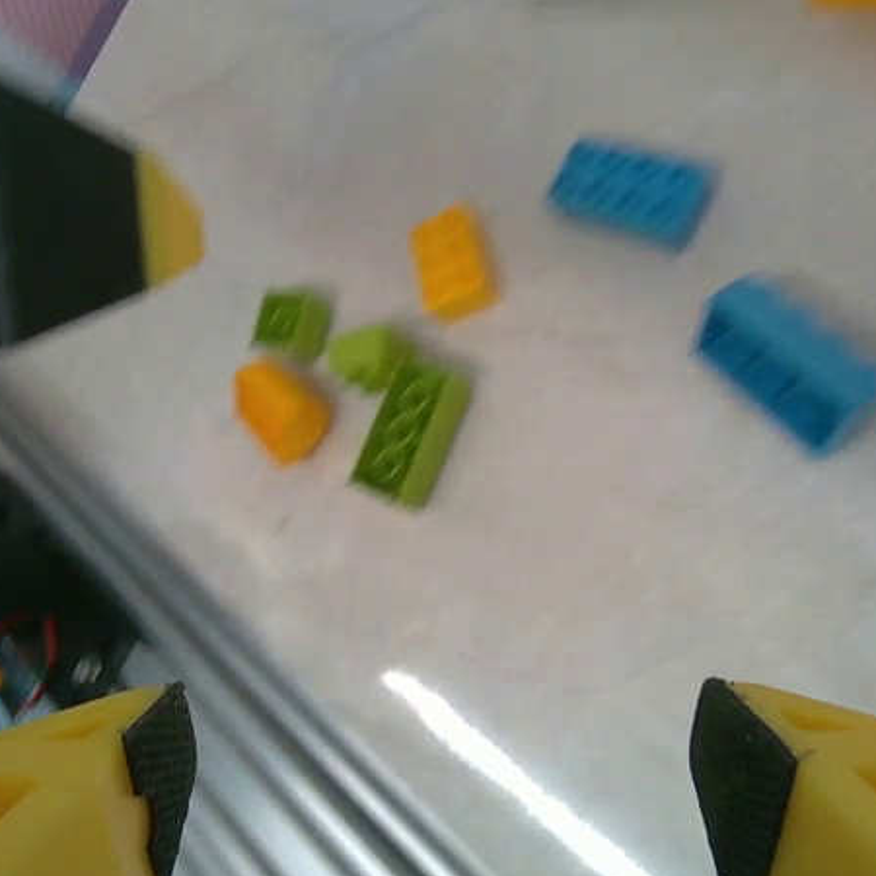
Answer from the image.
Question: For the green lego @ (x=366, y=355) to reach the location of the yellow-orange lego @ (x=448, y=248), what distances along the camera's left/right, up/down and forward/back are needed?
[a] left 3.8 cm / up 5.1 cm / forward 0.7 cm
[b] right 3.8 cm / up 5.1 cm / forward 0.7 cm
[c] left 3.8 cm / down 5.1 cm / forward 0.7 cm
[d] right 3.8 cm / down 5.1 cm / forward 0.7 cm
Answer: b

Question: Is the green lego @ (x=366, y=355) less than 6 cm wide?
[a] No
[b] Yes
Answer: b

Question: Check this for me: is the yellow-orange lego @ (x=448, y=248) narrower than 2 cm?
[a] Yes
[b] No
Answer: b

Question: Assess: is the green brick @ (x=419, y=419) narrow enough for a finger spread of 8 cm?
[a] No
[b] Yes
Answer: b

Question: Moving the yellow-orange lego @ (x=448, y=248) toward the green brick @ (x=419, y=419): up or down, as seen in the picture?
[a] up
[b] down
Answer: b

